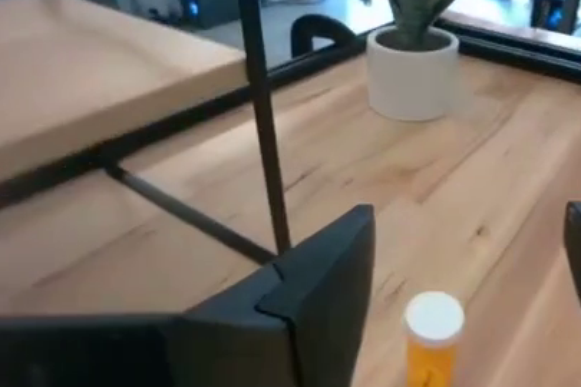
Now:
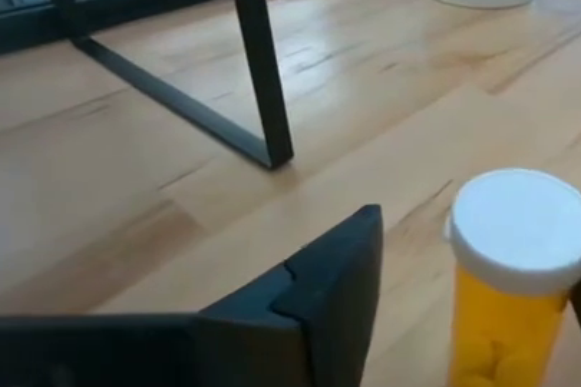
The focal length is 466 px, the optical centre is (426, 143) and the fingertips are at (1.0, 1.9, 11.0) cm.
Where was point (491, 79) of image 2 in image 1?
[418, 190]
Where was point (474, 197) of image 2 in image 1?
[415, 307]
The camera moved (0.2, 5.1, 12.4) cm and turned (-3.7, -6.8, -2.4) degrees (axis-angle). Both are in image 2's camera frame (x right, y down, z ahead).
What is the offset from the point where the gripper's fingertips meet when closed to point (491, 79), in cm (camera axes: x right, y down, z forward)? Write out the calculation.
Match in image 1: (418, 190)
Lens distortion: small
Without the rotation = (418, 190) rotated by (3.7, 6.8, 2.4) degrees = (472, 161)
Shift in y = 161 − 79 = 82 px
Pixels from centre = 161 − 143 = 18 px
Depth = (focal length × move down − pixels from centre × move ahead) / shift = (466 × 5.1 − 18 × 12.4) / 82 = (2376.6 − 223.2) / 82 = 2153.4 / 82 = 26.3 cm
Right of the camera = (x − centre x) × depth / focal length = (491 − 426) × 26.3 / 466 = 3.7 cm
Down from the camera = (y − centre y) × depth / focal length = (79 − 143) × 26.3 / 466 = -3.6 cm
From the fingertips = (right, down, depth) − fingertips = (3.7, -3.6, 26.3) − (1.0, 1.9, 11.0) = (2.7, -5.5, 15.3) cm
If I closed now, would that point be between the fingertips? no
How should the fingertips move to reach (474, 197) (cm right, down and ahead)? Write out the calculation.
Match in image 1: (415, 307)
Lens distortion: small
Without the rotation = (415, 307) rotated by (3.7, 6.8, 2.4) degrees = (464, 275)
Shift in y = 275 − 197 = 78 px
Pixels from centre = 275 − 143 = 132 px
Depth = (focal length × move down − pixels from centre × move ahead) / shift = (466 × 5.1 − 132 × 12.4) / 78 = (2376.6 − 1636.8) / 78 = 739.8 / 78 = 9.5 cm
Right of the camera = (x − centre x) × depth / focal length = (474 − 426) × 9.5 / 466 = 1.0 cm
Down from the camera = (y − centre y) × depth / focal length = (197 − 143) × 9.5 / 466 = 1.1 cm
From the fingertips = (right, down, depth) − fingertips = (1.0, 1.1, 9.5) − (1.0, 1.9, 11.0) = (0.0, -0.8, -1.5) cm
If I closed now, would that point be between the fingertips? maybe
